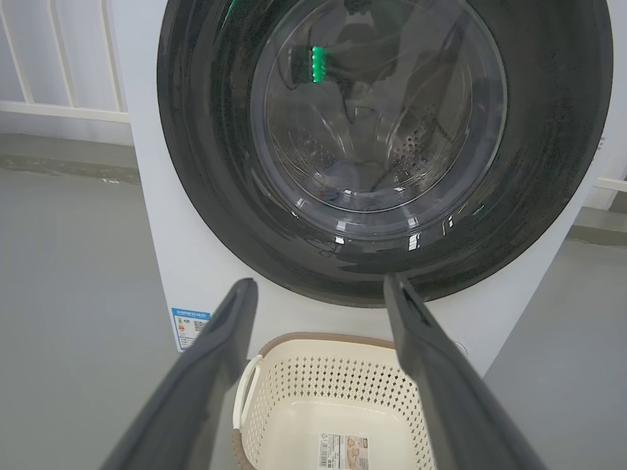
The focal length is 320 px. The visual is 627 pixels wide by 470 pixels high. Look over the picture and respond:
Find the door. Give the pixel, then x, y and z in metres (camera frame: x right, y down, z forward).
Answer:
[553, 130], at (0.254, -0.111, 0.318)

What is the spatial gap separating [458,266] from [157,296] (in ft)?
2.06

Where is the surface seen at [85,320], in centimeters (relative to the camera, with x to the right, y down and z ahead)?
(-46.6, 17.6, 66.5)

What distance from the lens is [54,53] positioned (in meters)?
1.00

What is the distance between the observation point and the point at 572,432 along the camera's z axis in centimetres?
52.8

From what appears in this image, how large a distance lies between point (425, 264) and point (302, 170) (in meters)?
0.21

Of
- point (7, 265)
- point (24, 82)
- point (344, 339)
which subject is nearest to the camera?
point (344, 339)

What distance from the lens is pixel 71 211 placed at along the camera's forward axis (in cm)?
96.2

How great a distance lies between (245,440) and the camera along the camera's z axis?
392mm

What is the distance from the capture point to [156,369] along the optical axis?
1.912ft

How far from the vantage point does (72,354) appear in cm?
59.8

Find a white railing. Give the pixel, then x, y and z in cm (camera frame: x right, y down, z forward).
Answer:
(17, 108), at (-101.8, -43.8, 108.7)

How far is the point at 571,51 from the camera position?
10.93 inches

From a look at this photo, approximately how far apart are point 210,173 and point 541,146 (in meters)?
0.38

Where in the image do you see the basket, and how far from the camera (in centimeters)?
[332,385], 55.0 centimeters

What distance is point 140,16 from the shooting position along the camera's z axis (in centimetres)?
32.6

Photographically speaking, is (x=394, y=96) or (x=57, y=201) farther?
(x=57, y=201)

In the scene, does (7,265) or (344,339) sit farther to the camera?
(7,265)

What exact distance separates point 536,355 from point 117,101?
1378 mm

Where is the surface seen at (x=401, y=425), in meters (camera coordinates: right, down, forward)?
(0.146, 0.316, 0.521)
